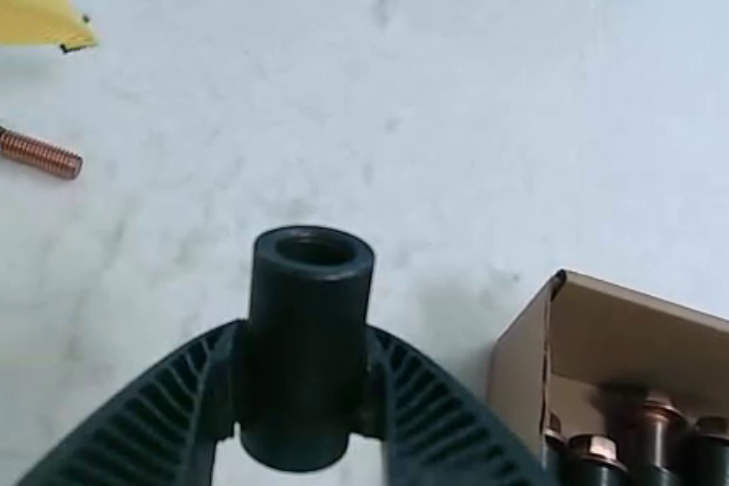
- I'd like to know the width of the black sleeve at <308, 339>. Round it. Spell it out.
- Two centimetres
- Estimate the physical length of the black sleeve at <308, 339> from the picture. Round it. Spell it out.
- Four centimetres
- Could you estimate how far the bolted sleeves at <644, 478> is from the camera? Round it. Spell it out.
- Twenty-three centimetres
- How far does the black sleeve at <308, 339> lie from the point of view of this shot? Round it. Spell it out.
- Twelve centimetres
